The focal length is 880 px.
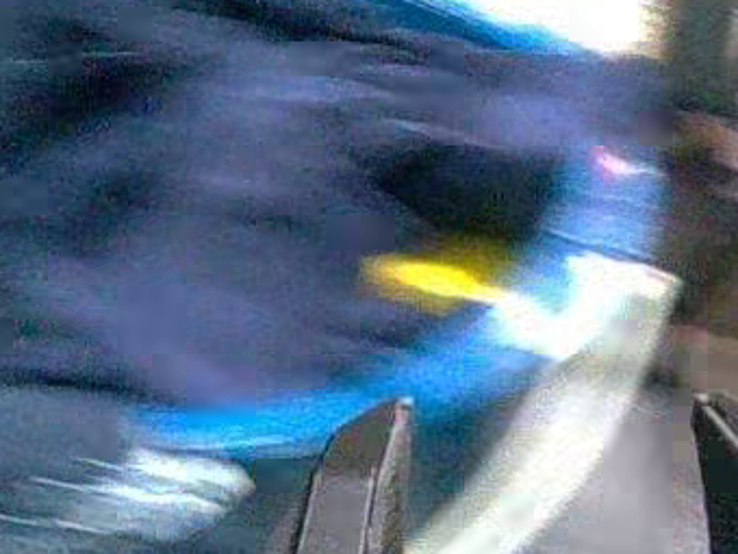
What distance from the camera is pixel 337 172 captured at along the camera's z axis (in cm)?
34.3

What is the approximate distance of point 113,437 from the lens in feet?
0.77

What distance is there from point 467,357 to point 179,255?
4.06 inches

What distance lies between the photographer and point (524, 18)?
1.626 feet

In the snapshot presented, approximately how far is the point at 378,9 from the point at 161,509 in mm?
283

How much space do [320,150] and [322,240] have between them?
0.04m

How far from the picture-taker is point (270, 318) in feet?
0.98

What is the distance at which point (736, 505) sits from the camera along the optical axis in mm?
91

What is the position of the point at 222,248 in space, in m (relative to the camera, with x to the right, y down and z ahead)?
(-0.050, -0.009, 0.309)

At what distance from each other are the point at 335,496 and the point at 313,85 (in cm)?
29.2

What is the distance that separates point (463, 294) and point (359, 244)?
0.143 ft

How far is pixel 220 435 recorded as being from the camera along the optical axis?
0.25m

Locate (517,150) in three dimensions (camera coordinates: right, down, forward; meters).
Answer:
(0.058, -0.049, 0.339)

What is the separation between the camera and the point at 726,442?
9.4 cm

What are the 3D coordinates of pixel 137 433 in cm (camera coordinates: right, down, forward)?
(-6.1, 4.1, 23.8)

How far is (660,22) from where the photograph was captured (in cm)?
54.4

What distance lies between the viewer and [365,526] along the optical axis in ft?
0.27
